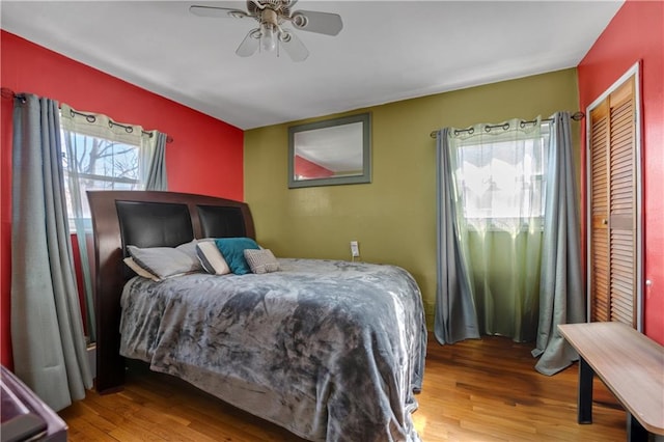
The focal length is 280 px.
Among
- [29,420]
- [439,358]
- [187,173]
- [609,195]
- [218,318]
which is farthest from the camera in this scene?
[187,173]

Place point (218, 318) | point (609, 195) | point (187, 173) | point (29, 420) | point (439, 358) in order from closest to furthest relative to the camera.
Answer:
point (29, 420)
point (218, 318)
point (609, 195)
point (439, 358)
point (187, 173)

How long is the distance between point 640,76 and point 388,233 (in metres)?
2.05

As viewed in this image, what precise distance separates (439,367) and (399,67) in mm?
2403

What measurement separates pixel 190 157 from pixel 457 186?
2.76m

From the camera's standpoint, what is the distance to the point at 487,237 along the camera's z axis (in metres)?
2.57

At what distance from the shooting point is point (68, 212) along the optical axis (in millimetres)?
2064

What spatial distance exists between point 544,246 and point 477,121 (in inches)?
48.5

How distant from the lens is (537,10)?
1715 millimetres

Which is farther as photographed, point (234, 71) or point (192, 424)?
point (234, 71)

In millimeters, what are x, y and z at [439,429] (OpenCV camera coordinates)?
(585, 1134, 1552)

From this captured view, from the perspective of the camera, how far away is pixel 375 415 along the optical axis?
3.94 ft

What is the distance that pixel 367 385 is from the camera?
1.22 m

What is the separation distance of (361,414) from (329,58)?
230 centimetres

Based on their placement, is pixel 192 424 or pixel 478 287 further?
pixel 478 287

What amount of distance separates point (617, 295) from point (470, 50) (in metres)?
1.93

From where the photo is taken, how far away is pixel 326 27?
1514 millimetres

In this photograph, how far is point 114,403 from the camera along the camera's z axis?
182 centimetres

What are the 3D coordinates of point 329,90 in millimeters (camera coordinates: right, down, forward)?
(-25, -1240, 2711)

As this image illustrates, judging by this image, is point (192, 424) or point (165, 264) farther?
point (165, 264)

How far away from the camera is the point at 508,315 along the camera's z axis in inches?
101

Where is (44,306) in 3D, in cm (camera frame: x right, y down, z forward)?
(-177, 53, 175)

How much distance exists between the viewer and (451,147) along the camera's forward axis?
2.64 metres
